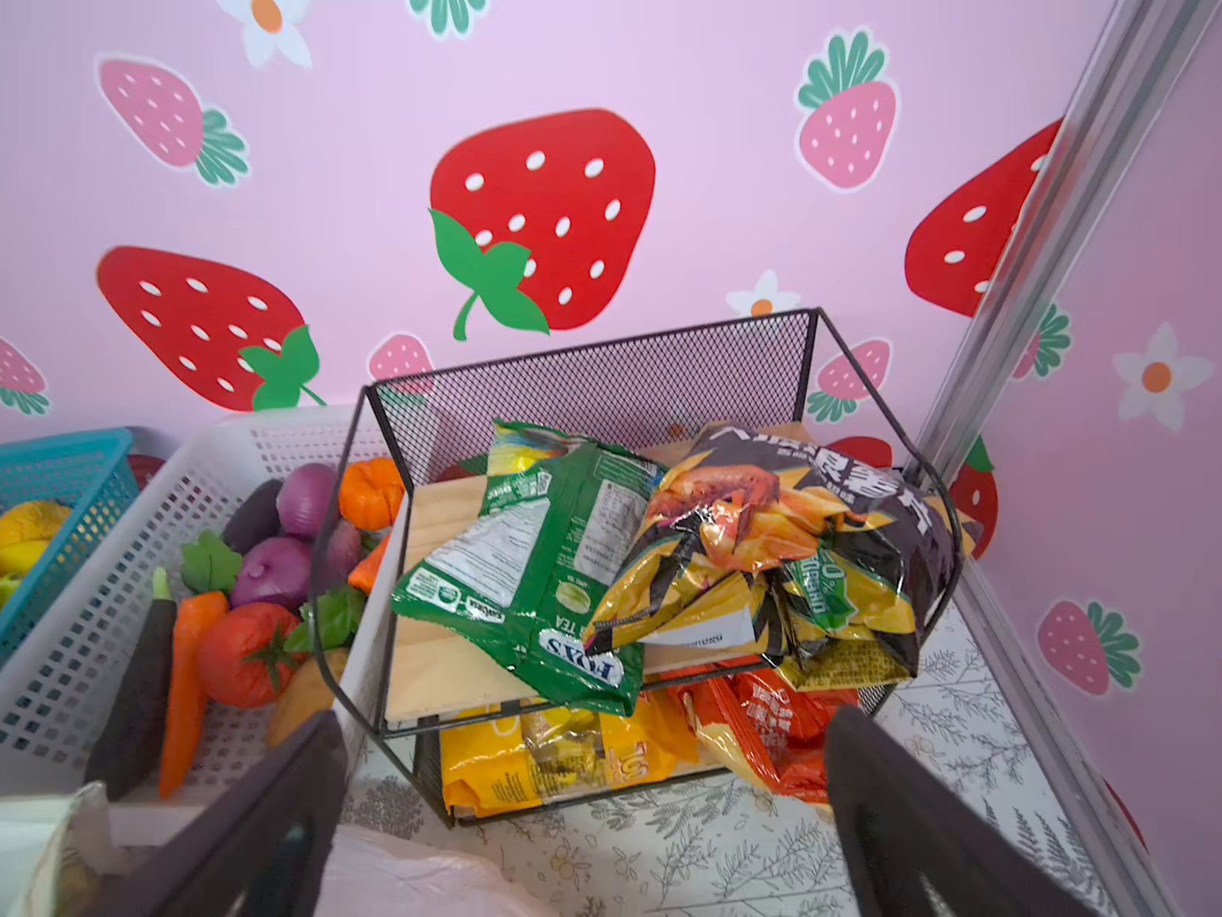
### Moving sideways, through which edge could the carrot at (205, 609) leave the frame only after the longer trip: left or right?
right

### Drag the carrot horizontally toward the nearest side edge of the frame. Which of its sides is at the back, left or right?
right

